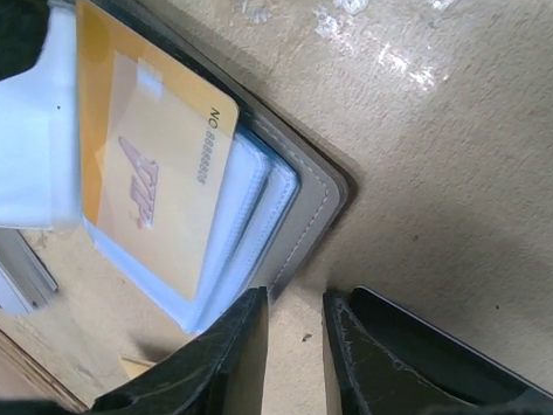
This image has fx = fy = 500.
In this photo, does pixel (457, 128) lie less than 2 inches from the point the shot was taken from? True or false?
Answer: false
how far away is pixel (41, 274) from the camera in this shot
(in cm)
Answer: 27.9
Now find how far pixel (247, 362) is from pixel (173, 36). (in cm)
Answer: 8.3
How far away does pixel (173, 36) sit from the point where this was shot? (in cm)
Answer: 13.1
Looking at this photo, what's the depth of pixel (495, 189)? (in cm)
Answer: 10.0
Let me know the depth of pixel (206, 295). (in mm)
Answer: 170
